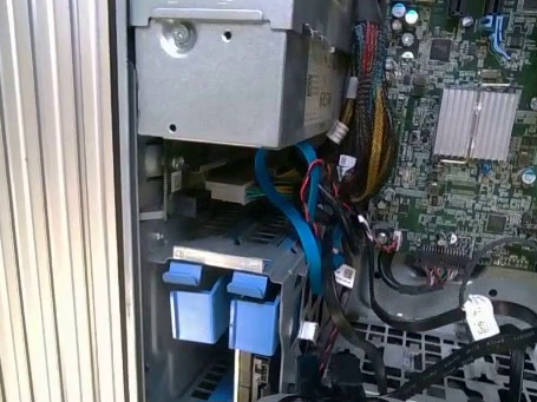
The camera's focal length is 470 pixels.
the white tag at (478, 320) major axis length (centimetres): 2
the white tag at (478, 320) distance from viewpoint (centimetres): 22
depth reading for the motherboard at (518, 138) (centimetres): 29
